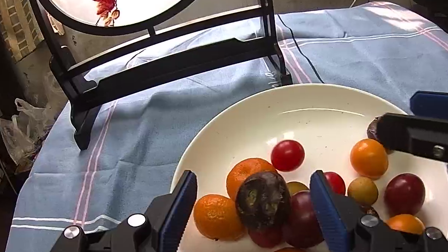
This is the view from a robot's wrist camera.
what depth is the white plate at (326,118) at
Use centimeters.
It's about 26.1 centimeters away.
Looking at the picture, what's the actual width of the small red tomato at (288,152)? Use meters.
It measures about 0.029 meters.
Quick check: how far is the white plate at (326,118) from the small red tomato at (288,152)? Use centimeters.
About 9.2 centimeters, straight-line.
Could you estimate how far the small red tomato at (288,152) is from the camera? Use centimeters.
Around 19.4 centimeters.
